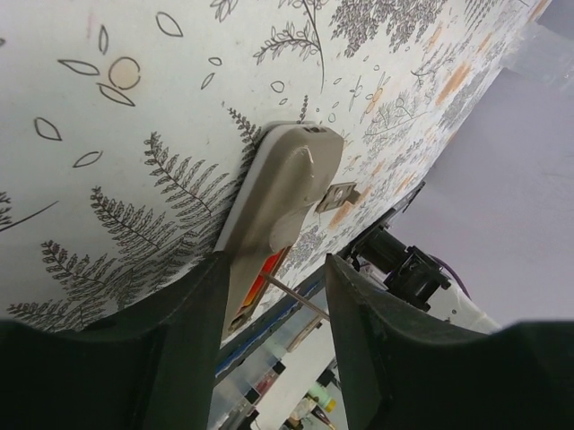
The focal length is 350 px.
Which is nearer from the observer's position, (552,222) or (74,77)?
(74,77)

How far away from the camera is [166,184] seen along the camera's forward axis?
10.7 cm

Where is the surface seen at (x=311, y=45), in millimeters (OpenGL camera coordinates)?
(11, 60, -121)

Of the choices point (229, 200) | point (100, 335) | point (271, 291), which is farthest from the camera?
point (271, 291)

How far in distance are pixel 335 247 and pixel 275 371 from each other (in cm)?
63.5

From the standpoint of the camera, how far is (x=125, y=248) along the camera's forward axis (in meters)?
0.11

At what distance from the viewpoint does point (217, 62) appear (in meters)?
0.09

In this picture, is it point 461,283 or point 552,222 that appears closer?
point 552,222

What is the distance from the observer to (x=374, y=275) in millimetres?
626

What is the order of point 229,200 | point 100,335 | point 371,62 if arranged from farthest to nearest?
point 371,62 > point 229,200 > point 100,335

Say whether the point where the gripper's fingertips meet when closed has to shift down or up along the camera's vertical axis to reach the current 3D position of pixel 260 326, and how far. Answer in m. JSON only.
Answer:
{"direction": "down", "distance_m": 0.103}

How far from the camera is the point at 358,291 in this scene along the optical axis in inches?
3.89

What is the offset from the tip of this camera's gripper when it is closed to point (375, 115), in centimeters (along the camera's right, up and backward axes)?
(6.2, 8.4, -7.4)

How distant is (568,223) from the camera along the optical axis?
0.68 meters

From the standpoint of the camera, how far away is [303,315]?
25.36 inches

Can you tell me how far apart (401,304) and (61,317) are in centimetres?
10.2

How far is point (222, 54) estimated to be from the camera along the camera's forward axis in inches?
3.61

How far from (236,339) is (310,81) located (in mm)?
265

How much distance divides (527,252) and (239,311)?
0.78 meters

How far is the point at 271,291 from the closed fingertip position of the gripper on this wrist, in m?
0.17

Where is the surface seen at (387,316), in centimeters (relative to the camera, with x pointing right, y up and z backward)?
(2.5, -2.3, -8.1)

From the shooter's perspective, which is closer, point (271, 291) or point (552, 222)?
point (271, 291)

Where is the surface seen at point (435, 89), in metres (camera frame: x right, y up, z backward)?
(0.139, 0.115, -0.311)

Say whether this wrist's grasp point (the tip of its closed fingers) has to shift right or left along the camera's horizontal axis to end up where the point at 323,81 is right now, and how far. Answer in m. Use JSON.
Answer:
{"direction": "right", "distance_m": 0.019}

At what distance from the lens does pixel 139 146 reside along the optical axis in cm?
9.0

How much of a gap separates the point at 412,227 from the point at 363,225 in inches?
16.65

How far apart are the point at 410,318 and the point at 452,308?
0.50 m
